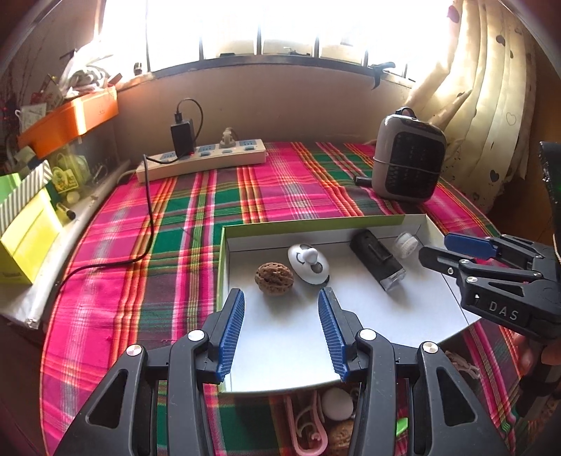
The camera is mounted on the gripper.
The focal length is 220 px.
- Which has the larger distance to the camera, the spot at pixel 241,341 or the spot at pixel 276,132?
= spot at pixel 276,132
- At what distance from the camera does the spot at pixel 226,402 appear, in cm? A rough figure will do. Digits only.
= 12
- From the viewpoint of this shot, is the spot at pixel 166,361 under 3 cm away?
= no
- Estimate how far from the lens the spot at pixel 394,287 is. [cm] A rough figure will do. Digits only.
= 19
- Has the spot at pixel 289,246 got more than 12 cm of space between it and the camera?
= yes
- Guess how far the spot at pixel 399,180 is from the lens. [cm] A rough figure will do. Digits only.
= 28
